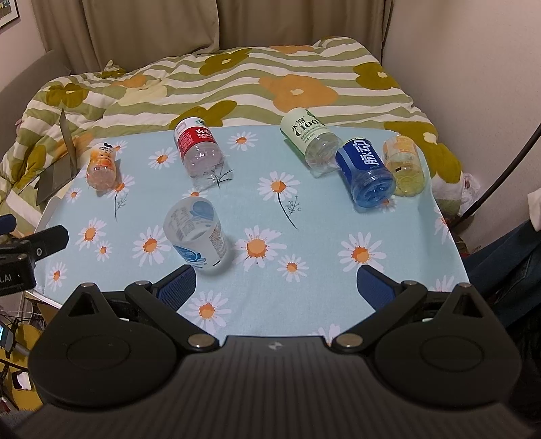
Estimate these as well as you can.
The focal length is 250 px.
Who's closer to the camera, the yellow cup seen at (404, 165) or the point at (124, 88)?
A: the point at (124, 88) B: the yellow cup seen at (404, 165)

B: the yellow cup seen at (404, 165)

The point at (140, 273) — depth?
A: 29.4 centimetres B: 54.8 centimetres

A: 29.4 centimetres

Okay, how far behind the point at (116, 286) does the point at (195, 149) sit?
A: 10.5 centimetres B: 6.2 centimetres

B: 6.2 centimetres

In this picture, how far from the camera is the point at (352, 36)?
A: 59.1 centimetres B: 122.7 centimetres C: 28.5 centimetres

B: 122.7 centimetres

